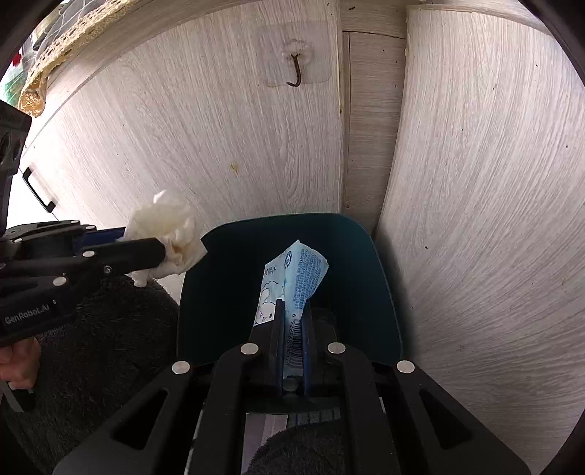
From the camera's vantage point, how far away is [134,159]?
0.641 ft

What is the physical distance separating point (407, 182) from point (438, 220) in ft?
0.205

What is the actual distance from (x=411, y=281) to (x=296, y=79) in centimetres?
21.3

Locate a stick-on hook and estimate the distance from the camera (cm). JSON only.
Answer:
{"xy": [296, 77], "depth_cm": 14.2}

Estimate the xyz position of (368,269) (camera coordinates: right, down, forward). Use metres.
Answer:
(0.090, 0.028, 0.250)

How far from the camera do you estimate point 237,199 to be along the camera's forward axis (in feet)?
0.842

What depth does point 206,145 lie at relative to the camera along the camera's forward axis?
194mm

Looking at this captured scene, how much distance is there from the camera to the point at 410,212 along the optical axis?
0.638ft

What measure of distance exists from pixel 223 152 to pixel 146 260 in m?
0.140

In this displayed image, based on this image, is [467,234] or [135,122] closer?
[467,234]

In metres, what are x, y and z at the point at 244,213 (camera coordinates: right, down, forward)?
(-0.059, -0.041, 0.277)

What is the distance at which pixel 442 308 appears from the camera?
142 millimetres

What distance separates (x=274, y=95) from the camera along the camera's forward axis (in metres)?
0.156

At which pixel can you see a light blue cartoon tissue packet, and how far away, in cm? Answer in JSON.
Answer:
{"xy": [293, 278], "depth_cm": 11.4}

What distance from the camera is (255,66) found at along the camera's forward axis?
0.437 ft

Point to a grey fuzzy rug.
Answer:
(102, 329)

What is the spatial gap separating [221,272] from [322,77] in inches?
10.70

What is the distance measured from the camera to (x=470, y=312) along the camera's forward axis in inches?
4.12

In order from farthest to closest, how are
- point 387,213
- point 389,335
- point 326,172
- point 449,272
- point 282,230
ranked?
point 282,230 → point 387,213 → point 326,172 → point 389,335 → point 449,272

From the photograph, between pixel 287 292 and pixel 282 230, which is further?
pixel 282 230
